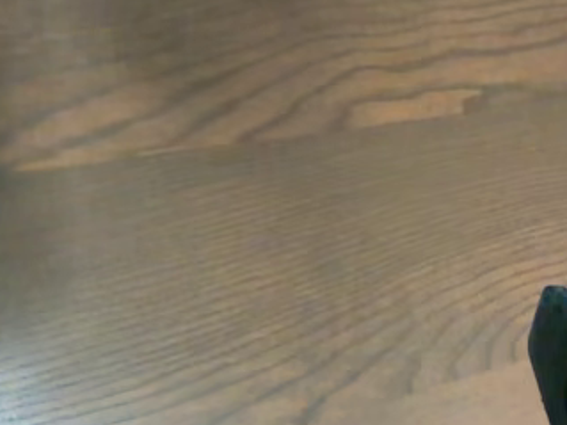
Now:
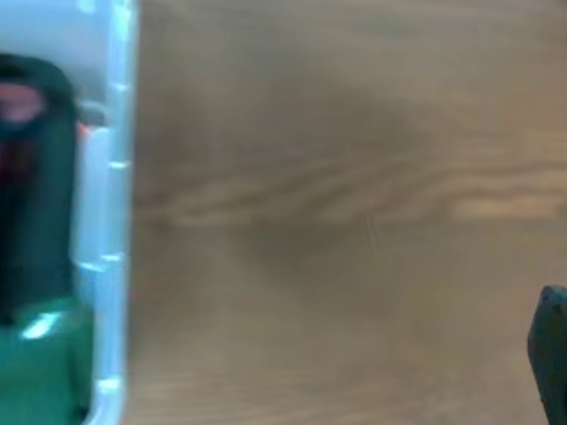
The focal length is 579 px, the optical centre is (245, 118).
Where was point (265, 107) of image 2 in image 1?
[123, 1]
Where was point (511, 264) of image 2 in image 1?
[411, 175]
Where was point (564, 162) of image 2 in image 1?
[475, 49]
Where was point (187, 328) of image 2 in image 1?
[41, 300]
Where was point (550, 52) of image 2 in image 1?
out of view
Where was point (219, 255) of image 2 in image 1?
[74, 206]
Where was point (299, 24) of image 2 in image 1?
out of view
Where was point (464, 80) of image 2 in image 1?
out of view
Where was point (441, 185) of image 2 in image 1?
[340, 89]
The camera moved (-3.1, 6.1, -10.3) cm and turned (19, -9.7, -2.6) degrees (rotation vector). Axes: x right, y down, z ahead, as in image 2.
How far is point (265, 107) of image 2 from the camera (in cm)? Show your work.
Same point in image 1: (123, 1)
Lens distortion: small
Without the rotation = (123, 1) rotated by (-19, 9.7, 2.6) degrees = (225, 193)
Shift in y = 193 - 107 = 86 px
Pixels from centre = 193 - 118 = 75 px
Depth = (focal length · move down - pixels from centre · move ahead) / shift = (579 · 6.1 - 75 · (-10.3)) / 86 = (3531.9 - (-772.5)) / 86 = 4304.4 / 86 = 50.1 cm
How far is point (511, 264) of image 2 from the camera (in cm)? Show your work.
Same point in image 1: (411, 175)
Lens distortion: small
Without the rotation = (411, 175) rotated by (-19, 9.7, 2.6) degrees = (540, 408)
Shift in y = 408 - 264 = 144 px
Pixels from centre = 408 - 118 = 290 px
Depth = (focal length · move down - pixels from centre · move ahead) / shift = (579 · 6.1 - 290 · (-10.3)) / 144 = (3531.9 - (-2987)) / 144 = 6518.9 / 144 = 45.3 cm
